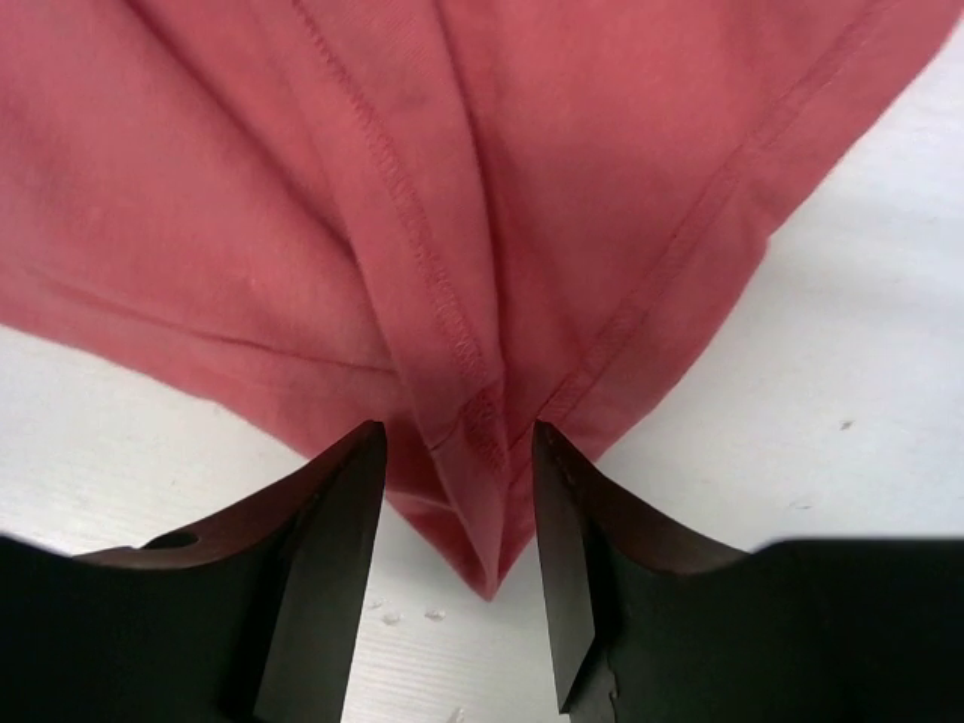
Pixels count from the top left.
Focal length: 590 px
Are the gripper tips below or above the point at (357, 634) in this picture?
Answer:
above
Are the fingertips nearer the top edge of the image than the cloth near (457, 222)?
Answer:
no
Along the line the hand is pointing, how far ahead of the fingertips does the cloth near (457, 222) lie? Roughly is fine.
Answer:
about 3cm
